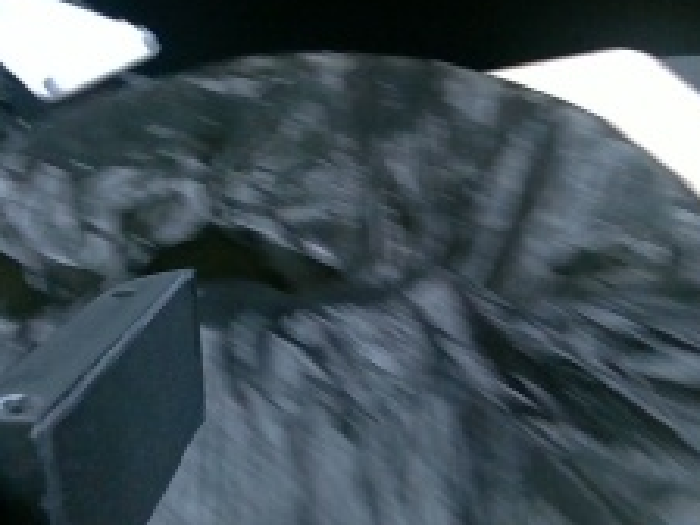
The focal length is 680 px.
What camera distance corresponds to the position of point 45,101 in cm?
31.8

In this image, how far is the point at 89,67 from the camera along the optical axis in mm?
319

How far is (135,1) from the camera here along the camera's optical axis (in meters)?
1.064

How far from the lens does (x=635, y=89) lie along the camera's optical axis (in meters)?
0.584

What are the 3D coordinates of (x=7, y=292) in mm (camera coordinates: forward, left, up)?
(310, 149, -13)

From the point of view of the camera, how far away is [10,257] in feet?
1.019

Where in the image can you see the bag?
(420,267)

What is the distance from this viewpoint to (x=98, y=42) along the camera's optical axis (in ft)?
1.045

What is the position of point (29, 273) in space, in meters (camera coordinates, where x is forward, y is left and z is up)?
(0.311, 0.140, -0.005)

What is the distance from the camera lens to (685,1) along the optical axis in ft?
4.436

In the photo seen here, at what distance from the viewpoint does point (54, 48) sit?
0.306m
